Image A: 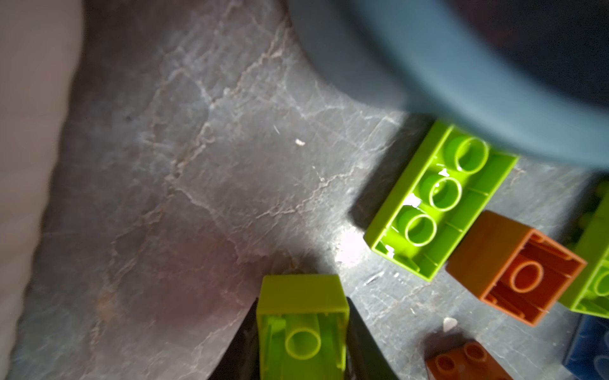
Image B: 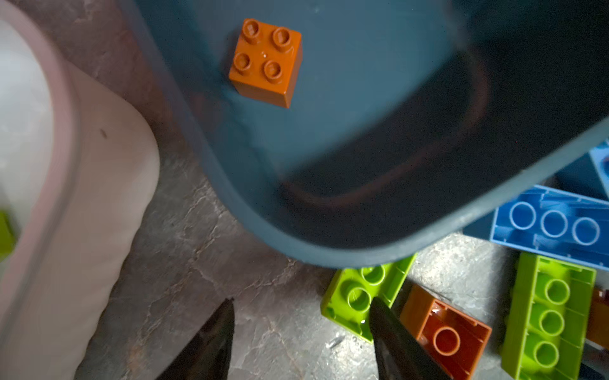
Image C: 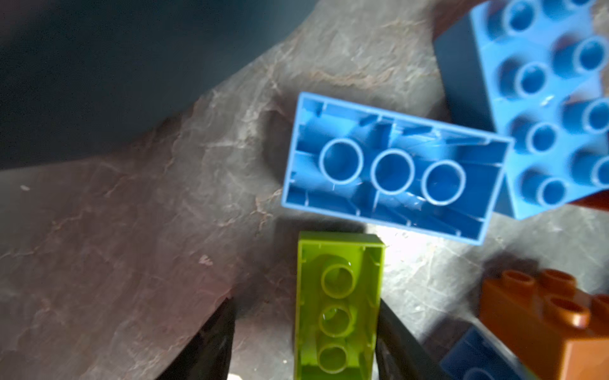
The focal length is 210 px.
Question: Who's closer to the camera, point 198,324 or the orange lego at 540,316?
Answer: The orange lego at 540,316

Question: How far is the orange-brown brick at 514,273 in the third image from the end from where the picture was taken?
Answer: 0.086 m

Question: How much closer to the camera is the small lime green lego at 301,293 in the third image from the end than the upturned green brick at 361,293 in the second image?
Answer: 0.041 m

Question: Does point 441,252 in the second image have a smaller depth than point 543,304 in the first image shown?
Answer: No

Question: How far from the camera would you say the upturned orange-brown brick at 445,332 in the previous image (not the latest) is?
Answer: 0.112 m

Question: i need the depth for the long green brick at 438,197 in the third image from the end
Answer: 0.090 m

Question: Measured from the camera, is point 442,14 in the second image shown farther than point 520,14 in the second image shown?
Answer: Yes

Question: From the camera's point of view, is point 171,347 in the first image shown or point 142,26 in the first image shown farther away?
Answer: Point 171,347 in the first image shown

